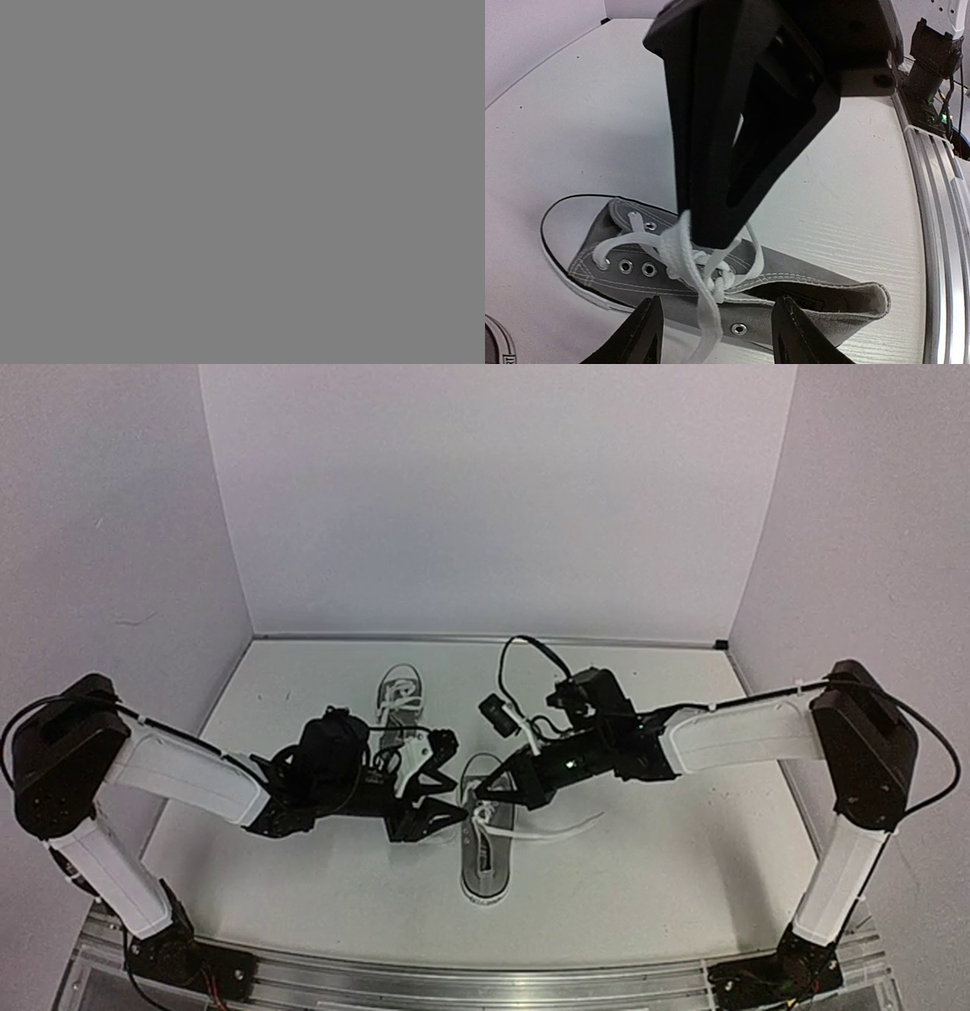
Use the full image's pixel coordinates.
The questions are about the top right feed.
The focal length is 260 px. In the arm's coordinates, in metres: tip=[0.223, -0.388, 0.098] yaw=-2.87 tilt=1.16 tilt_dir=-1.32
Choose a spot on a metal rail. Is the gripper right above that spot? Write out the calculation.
Metal rail: at (932, 197)
Going straight down, the gripper lands at: (718, 325)
Error right in the image ≈ 0.254 m
Error up in the image ≈ 0.115 m
Image right, in the arm's axes = (cos(yaw), sin(yaw)) = (cos(-2.87), sin(-2.87)) = (-0.963, -0.268)
Image up, in the arm's axes = (-sin(yaw), cos(yaw)) = (0.268, -0.963)
Move = error right × image right + error up × image up = 0.254 × (-0.963, -0.268) + 0.115 × (0.268, -0.963) = (-0.214, -0.179) m
Goal = tip + move = (0.223, -0.388) + (-0.214, -0.179) = (0.009, -0.567) m
Length of the move = √((-0.214)² + (-0.179)²) = 0.279 m
Lined up (within 0.02 m)? 0.279 ≥ 0.02, so no
